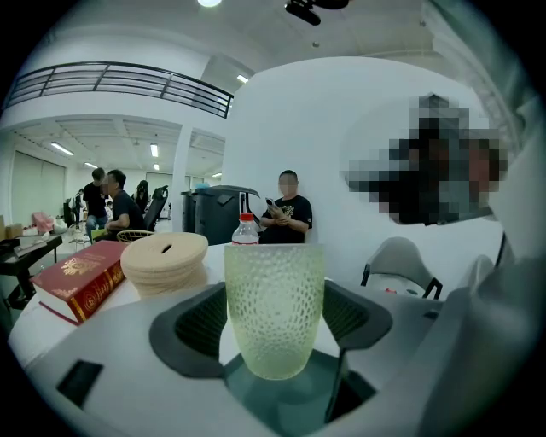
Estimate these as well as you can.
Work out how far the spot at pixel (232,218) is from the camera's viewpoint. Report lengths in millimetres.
Around 1188 mm
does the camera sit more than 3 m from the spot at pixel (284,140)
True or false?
False
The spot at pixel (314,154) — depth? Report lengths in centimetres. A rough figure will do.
Around 118 cm
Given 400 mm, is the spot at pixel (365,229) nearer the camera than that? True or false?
False
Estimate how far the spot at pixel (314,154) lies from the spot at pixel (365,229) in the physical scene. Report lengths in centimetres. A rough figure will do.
Around 84 cm
